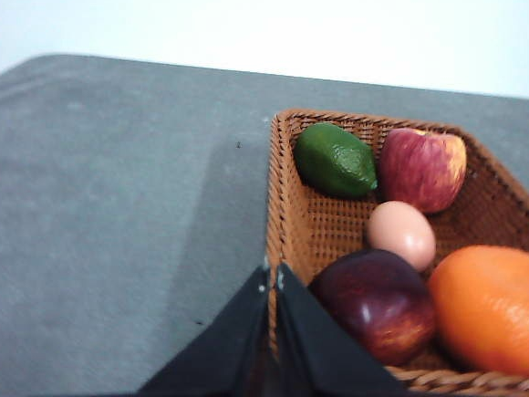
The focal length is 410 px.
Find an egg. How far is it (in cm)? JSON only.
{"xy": [401, 234], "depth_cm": 28.2}
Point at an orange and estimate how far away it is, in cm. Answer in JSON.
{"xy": [498, 310], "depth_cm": 20.7}
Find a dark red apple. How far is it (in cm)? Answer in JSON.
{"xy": [378, 303], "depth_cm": 20.1}
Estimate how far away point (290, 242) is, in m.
0.24
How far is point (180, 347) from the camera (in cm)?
24.3
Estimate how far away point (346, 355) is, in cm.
7.9
